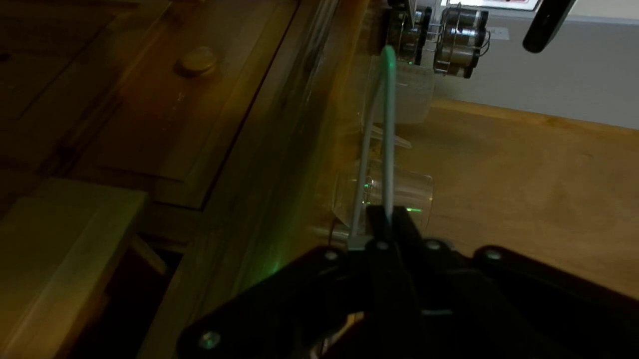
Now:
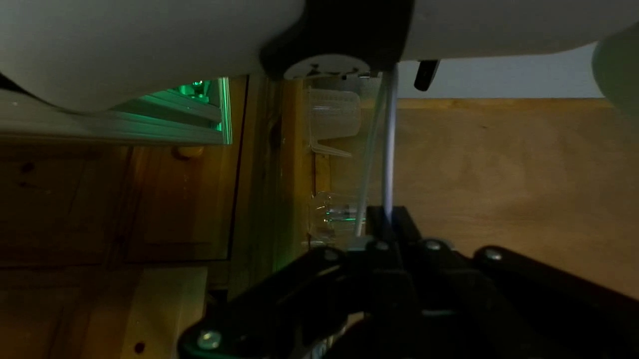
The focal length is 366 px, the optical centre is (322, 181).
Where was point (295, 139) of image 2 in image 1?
[339, 63]
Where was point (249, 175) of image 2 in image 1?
[265, 109]
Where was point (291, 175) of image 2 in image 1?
[322, 104]
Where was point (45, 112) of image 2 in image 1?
out of view
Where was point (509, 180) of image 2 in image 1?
[619, 226]
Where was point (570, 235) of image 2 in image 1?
out of view
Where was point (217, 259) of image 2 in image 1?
[186, 206]
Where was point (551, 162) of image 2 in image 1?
out of view
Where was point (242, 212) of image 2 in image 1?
[241, 152]
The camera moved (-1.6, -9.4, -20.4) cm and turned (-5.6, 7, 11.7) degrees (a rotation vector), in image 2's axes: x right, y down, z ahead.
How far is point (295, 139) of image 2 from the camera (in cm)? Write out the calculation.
In image 1: (339, 63)
Lens distortion: small
Corrected for the turn = (339, 63) rotated by (5.6, -7, -11.7) degrees = (265, 25)
Disparity in y = 25 - 139 = -114 px
Pixels from centre = 25 - 181 = -156 px
Depth = (focal length * move down - pixels from centre * move ahead) / disparity = (366 * (-9.4) - (-156) * (-20.4)) / (-114) = (-3440.4 - 3182.4) / (-114) = -6622.8 / (-114) = 58.1 cm
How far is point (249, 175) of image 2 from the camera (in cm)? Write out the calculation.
In image 1: (265, 109)
Lens distortion: small
Corrected for the turn = (265, 109) rotated by (5.6, -7, -11.7) degrees = (198, 87)
Disparity in y = 87 - 175 = -88 px
Pixels from centre = 87 - 181 = -94 px
Depth = (focal length * move down - pixels from centre * move ahead) / disparity = (366 * (-9.4) - (-94) * (-20.4)) / (-88) = (-3440.4 - 1917.6) / (-88) = -5358 / (-88) = 60.9 cm
